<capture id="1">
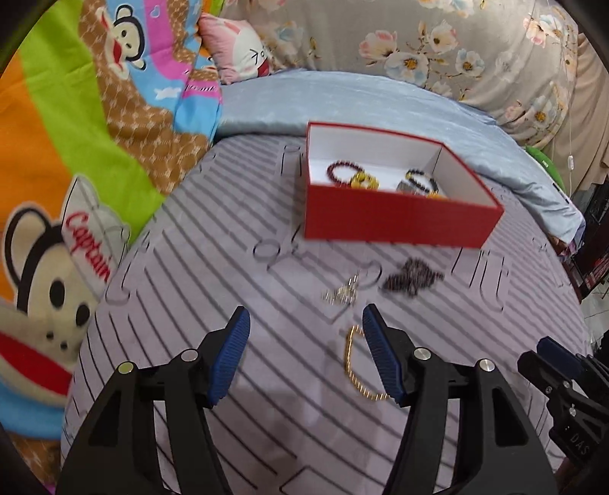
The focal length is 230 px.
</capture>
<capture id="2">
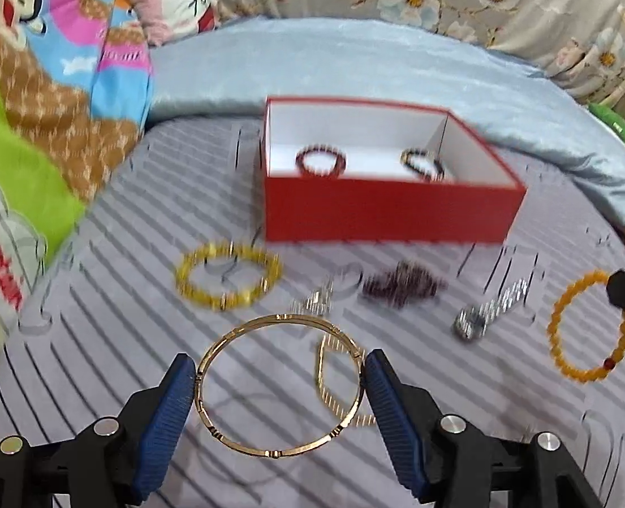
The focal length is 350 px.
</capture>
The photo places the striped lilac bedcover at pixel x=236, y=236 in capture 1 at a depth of 22.9 centimeters.
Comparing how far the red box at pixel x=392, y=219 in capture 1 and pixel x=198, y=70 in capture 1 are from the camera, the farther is pixel x=198, y=70 in capture 1.
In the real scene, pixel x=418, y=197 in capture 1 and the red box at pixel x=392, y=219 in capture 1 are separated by 3.3 centimeters, point to point.
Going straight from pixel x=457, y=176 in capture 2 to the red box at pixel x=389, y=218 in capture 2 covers 17.6 centimeters.
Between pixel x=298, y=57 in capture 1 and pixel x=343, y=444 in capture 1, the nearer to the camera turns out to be pixel x=343, y=444 in capture 1.
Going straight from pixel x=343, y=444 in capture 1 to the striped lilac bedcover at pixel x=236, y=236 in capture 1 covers 20.6 centimeters.
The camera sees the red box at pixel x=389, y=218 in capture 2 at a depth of 27.0 centimeters.
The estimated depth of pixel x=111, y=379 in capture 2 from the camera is 18.1 centimeters.
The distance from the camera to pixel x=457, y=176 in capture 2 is 38.8 centimeters.
